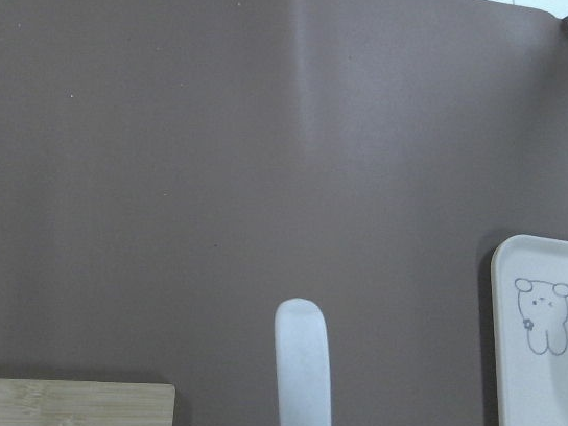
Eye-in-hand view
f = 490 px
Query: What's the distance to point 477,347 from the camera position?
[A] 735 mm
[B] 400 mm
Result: B
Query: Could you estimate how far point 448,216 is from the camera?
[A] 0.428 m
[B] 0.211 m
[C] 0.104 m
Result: A
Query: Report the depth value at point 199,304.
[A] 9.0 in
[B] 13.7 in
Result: B
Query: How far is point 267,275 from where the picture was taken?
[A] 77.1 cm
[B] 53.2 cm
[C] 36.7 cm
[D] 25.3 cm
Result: C
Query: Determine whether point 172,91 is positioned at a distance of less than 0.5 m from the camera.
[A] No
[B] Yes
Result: B
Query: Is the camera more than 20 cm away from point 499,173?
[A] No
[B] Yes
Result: B
